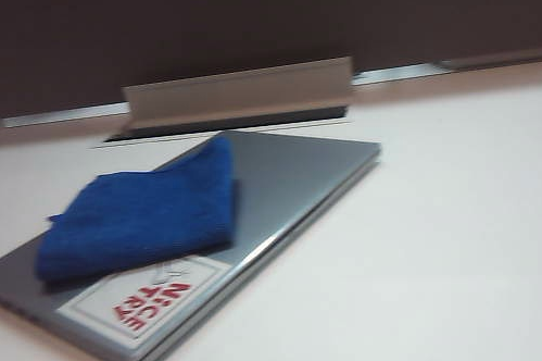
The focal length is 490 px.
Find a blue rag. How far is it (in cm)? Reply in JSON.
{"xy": [131, 219], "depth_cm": 41.9}
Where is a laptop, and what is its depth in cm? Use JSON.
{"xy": [127, 316], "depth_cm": 33.5}
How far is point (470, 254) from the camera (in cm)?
35.6
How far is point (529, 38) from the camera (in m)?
0.673
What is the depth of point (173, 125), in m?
0.762
